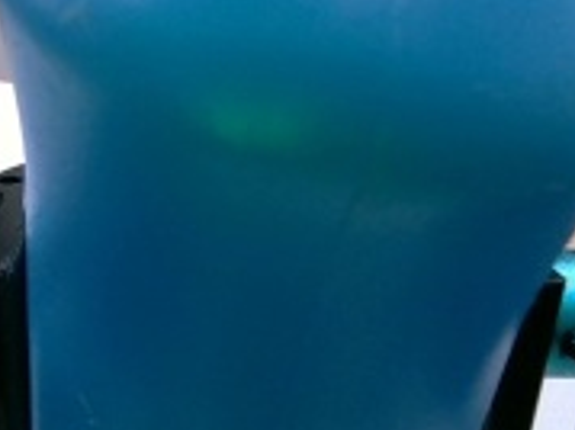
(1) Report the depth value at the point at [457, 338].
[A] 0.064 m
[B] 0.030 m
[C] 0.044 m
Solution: [A] 0.064 m
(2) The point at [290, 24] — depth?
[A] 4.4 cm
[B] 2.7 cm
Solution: [A] 4.4 cm
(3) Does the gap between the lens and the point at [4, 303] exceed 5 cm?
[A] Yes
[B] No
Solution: [A] Yes
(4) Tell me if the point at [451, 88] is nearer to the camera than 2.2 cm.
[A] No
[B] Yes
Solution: [A] No
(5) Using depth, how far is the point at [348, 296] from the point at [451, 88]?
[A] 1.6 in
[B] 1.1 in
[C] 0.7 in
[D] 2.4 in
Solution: [C] 0.7 in
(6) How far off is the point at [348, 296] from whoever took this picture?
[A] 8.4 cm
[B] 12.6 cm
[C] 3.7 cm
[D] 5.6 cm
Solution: [D] 5.6 cm
